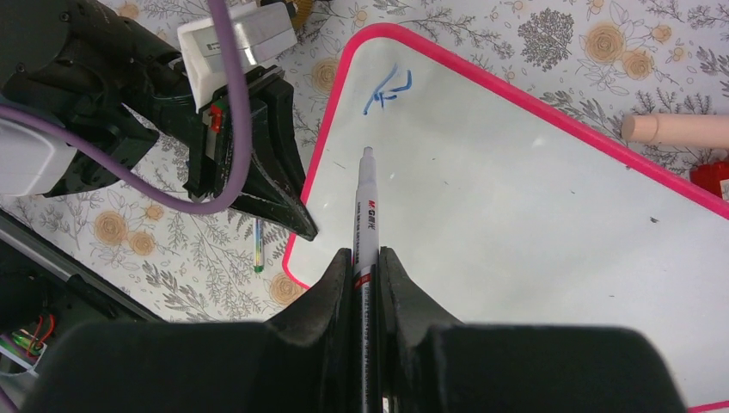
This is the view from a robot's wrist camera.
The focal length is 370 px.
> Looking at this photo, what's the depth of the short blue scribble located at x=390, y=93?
about 20.5 cm
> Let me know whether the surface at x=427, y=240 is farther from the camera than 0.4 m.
no
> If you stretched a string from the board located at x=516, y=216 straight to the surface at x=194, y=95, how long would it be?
about 20.6 cm
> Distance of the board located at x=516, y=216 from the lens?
about 22.3 cm
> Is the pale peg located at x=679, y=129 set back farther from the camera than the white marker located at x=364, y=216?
yes
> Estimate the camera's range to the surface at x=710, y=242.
about 18.7 cm
